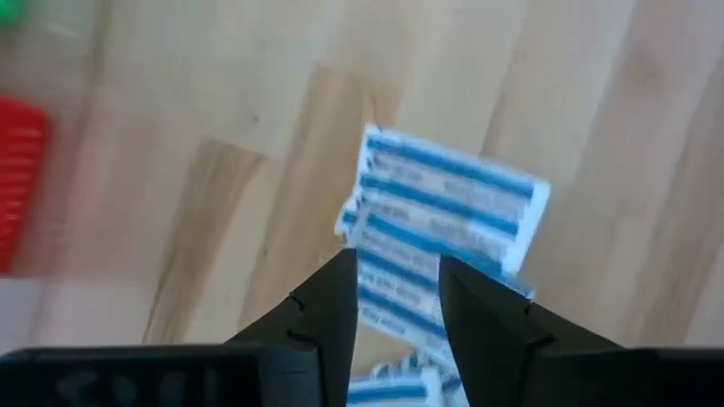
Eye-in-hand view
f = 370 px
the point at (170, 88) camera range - 17.3 cm.
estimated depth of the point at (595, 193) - 17.3 cm.
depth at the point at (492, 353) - 7.2 cm.
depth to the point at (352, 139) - 17.3 cm.
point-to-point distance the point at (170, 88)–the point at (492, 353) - 17.7 cm.
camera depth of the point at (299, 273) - 17.9 cm.
